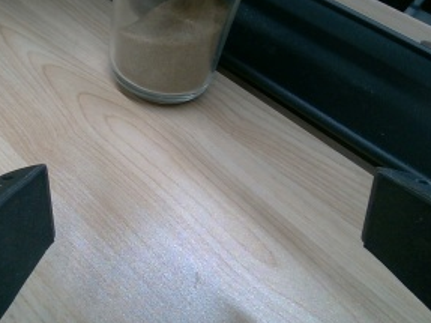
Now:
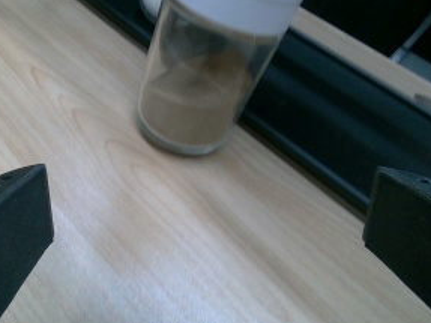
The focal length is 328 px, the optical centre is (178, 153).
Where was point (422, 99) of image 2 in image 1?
[430, 45]
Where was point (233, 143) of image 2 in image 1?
[216, 90]
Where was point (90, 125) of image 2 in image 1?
[62, 79]
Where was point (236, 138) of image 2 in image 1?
[219, 86]
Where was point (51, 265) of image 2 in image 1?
hidden
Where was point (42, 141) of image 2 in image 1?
[8, 96]
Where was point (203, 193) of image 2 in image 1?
[184, 141]
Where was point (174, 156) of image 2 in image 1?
[153, 107]
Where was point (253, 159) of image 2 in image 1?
[240, 108]
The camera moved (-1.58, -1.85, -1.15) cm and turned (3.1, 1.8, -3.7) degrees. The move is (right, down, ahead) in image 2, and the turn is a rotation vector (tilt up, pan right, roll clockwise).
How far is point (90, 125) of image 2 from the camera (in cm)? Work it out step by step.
In image 1: (62, 79)
Lens distortion: small
Without the rotation = (62, 79) rotated by (-3.1, -1.8, 3.7) degrees = (56, 89)
Shift in y = 89 - 125 = -36 px
Pixels from centre = 89 - 153 = -64 px
Depth = (focal length * move down - pixels from centre * move ahead) / shift = (328 * (-1.85) - (-64) * (-1.15)) / (-36) = (-606.8 - 73.6) / (-36) = -680.4 / (-36) = 18.9 cm
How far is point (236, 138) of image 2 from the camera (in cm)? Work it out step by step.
In image 1: (219, 86)
Lens distortion: small
Without the rotation = (219, 86) rotated by (-3.1, -1.8, 3.7) degrees = (212, 107)
Shift in y = 107 - 138 = -31 px
Pixels from centre = 107 - 153 = -46 px
Depth = (focal length * move down - pixels from centre * move ahead) / shift = (328 * (-1.85) - (-46) * (-1.15)) / (-31) = (-606.8 - 52.9) / (-31) = -659.7 / (-31) = 21.3 cm
